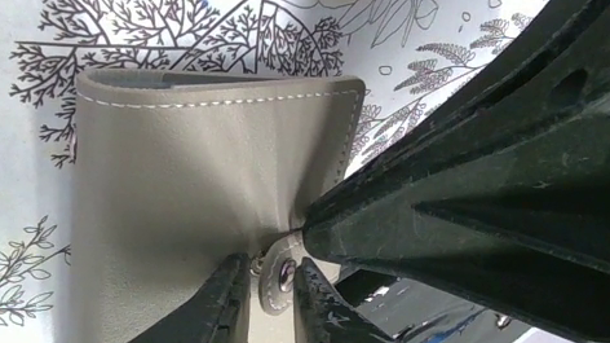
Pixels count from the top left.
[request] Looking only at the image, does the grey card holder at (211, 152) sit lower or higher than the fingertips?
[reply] Higher
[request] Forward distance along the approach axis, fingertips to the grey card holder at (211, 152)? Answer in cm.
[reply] 0.7 centimeters
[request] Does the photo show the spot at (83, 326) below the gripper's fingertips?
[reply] Yes
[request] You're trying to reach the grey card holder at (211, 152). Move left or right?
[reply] Left
